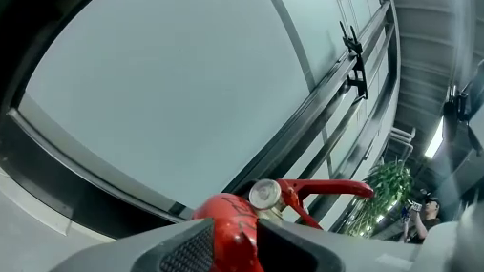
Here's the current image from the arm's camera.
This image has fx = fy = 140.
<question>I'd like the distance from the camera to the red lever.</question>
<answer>4.7 inches</answer>
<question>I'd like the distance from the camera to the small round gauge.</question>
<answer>5.7 inches</answer>
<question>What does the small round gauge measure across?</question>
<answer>1.4 inches</answer>
